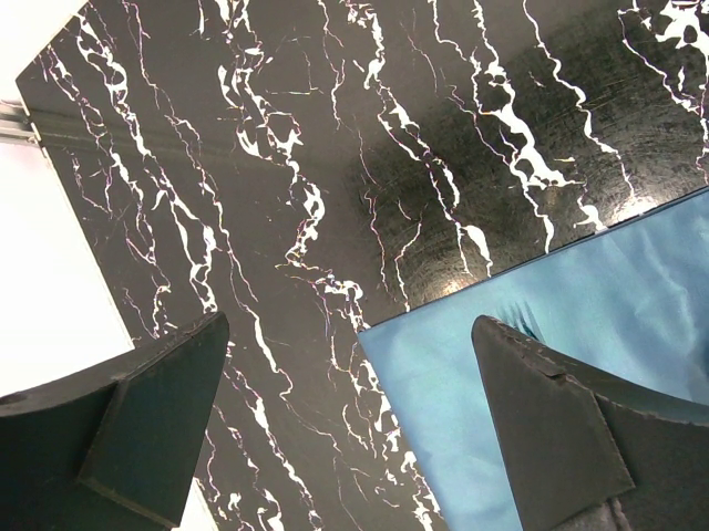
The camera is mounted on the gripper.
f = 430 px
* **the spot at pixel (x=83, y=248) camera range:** 435 mm
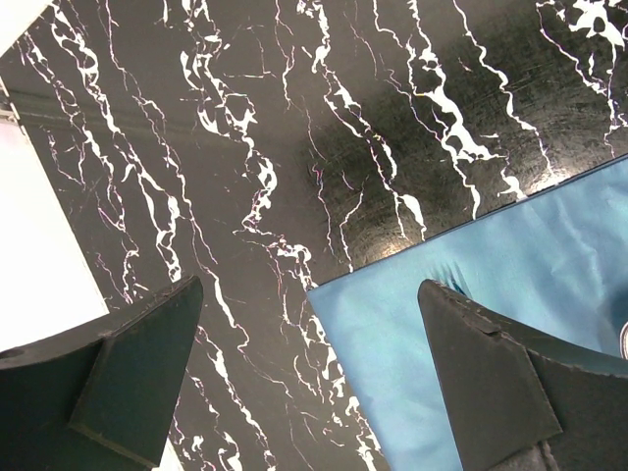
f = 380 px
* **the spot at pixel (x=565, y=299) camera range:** 263 mm
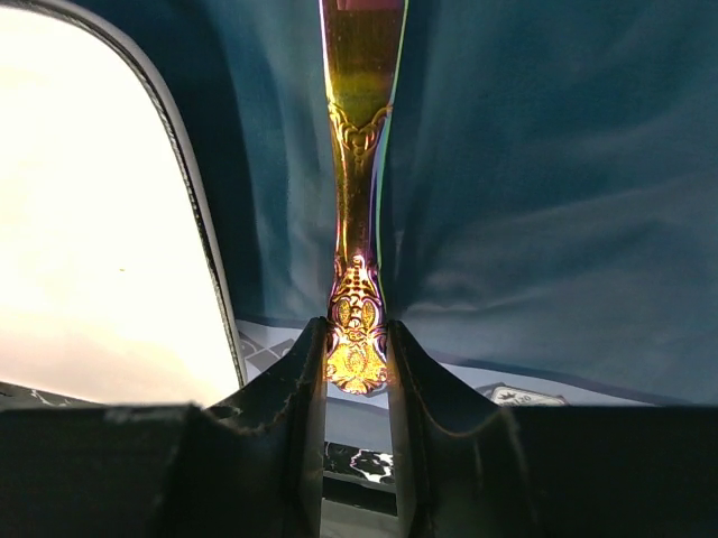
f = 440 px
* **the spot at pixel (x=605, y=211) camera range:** 114 mm
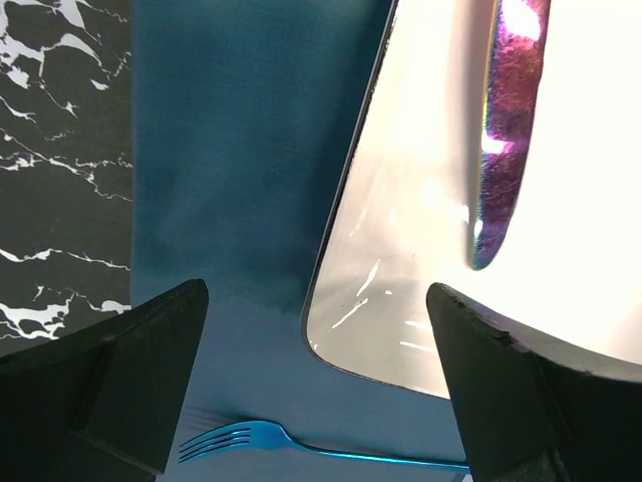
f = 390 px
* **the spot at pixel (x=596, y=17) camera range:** 116 mm
